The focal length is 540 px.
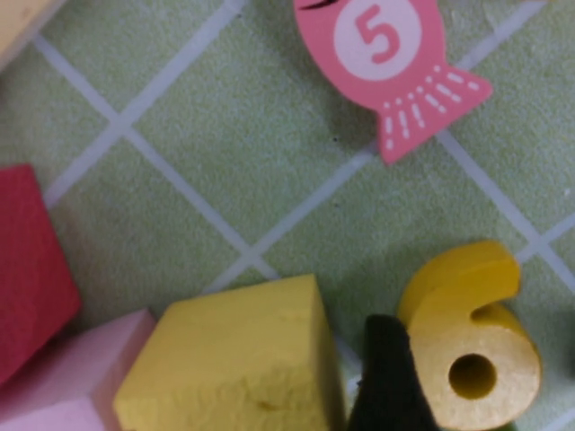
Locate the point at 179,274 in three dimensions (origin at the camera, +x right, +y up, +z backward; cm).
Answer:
(-2.4, -1.2, -12.1)

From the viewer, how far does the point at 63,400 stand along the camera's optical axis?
9.4cm

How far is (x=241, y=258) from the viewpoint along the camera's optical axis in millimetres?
119

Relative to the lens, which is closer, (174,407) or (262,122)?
(174,407)

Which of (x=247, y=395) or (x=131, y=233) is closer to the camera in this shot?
(x=247, y=395)

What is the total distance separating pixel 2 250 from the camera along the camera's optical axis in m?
0.102

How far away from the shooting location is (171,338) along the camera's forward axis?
10.4 cm

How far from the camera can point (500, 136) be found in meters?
0.108

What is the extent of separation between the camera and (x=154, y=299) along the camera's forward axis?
12.3 centimetres

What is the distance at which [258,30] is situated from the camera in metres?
0.107

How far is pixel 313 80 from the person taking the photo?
0.108 m

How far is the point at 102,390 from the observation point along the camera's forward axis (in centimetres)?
9.5

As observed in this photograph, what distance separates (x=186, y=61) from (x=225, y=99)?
0.010 meters

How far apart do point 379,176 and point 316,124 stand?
1.7 cm

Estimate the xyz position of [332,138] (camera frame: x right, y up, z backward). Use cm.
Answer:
(0.9, 1.7, -11.1)

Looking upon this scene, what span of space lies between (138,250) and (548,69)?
91 mm

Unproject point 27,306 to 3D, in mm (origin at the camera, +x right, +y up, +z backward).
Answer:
(-50, -16, -105)

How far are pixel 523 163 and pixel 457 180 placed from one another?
0.042ft

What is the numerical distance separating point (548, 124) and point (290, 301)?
6.1 cm

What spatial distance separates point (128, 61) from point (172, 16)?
13 mm

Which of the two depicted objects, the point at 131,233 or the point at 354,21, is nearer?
the point at 354,21
